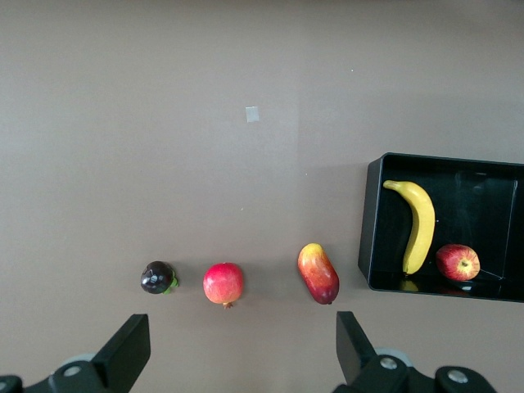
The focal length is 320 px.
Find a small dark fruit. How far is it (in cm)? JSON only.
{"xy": [157, 277], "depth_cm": 59.2}
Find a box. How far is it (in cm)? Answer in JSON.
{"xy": [372, 237], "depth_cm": 54.9}
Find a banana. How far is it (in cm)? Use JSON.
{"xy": [417, 225], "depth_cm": 61.0}
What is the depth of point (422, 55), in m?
0.619
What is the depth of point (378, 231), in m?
0.643
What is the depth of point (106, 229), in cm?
64.6
